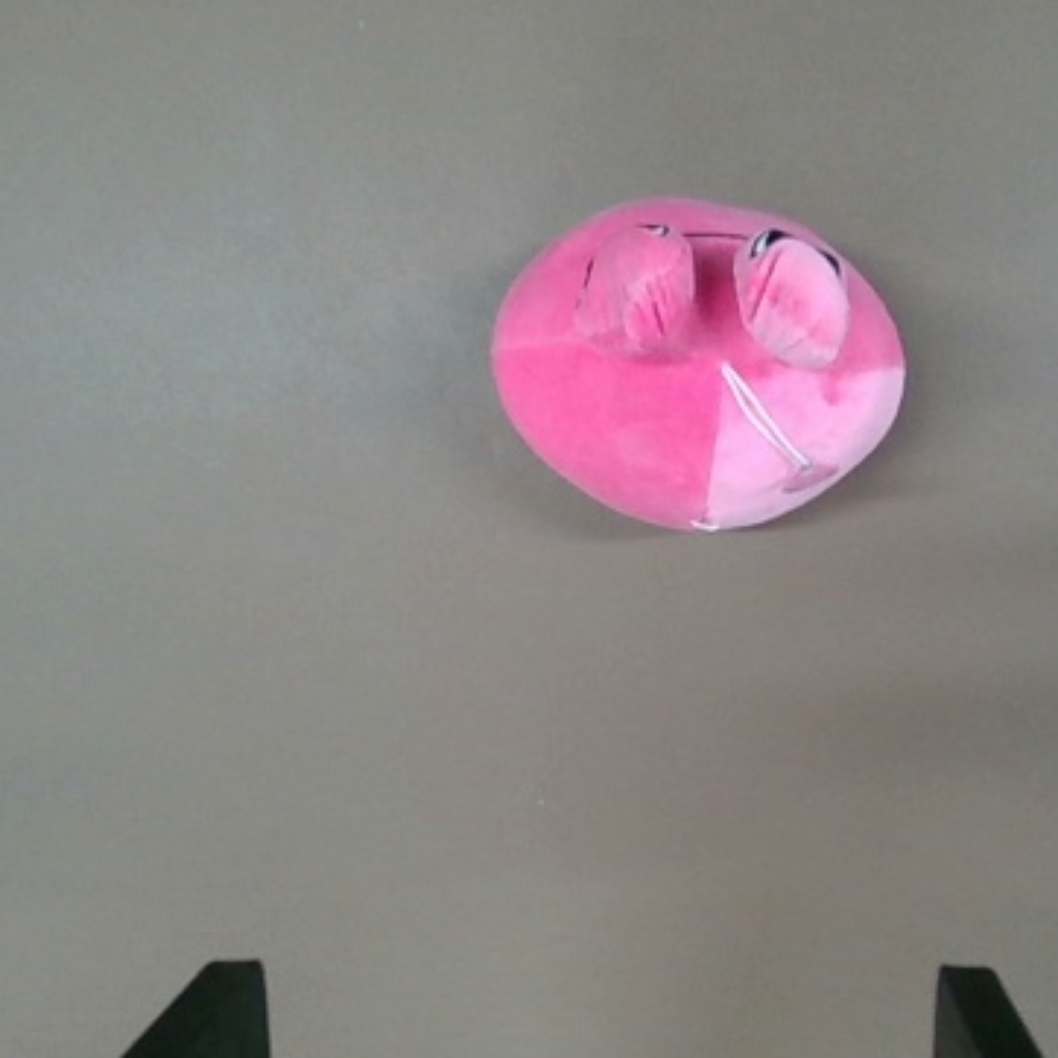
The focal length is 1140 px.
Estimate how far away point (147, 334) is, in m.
0.599
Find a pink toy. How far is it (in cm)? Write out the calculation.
Pixel: (699, 360)
Endpoints: (568, 234), (825, 490)
Apparent size = √((825 - 568)² + (490 - 234)²) = 363 px
Actual size ≈ 15.9 cm
Depth = focal length × actual size / apparent size = 1140 × 15.9 / 363 = 49.9 cm
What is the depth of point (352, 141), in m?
0.582
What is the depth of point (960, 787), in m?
0.638
